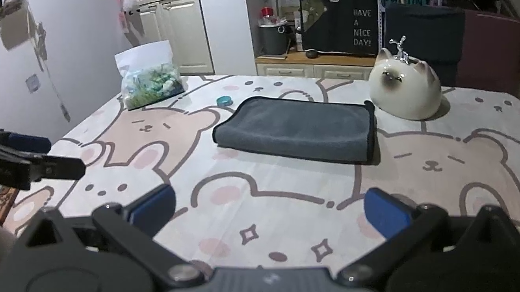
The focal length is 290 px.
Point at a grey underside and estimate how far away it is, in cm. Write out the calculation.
Pixel: (326, 132)
Opposite edges: (223, 123), (369, 135)
Apparent size = sqrt((369 - 223)^2 + (135 - 123)^2) = 146 px
Real size: about 28.7 cm
Distance = focal length * real size / apparent size = 290 * 28.7 / 146 = 57.0 cm
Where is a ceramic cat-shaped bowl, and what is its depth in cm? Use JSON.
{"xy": [405, 87], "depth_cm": 53.9}
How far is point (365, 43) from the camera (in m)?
2.140
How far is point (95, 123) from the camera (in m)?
0.721
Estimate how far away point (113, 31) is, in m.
1.150
